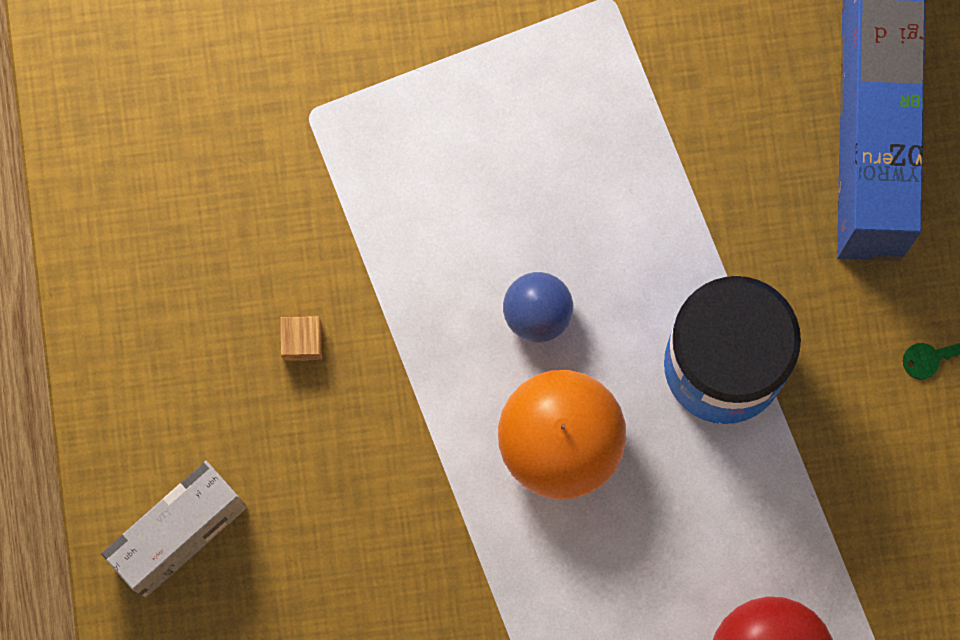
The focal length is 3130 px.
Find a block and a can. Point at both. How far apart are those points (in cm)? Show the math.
Block: at (301, 338), depth ≈ 188.9 cm
Can: at (731, 349), depth ≈ 179.7 cm
Gap across the image ≈ 25.3 cm
Depth gap = 188.9 - 179.7 = 9.2 cm
Straight-line distance = √(gap across the image² + depth gap²) = √(25.3² + 9.2²) = 26.9 cm
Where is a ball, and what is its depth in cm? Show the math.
Pixel: (538, 307)
Opposite edges: (503, 307), (572, 307)
Apparent span = 572 - 503 = 69 px
True span ≈ 4.1 cm
Distance from the camera = focal length · true span / apparent span = 3130 · 4.1 / 69 = 186.0 cm
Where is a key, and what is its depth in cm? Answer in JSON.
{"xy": [927, 359], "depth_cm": 190.4}
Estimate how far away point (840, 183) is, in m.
1.911
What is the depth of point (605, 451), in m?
1.839
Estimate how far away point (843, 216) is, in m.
1.886
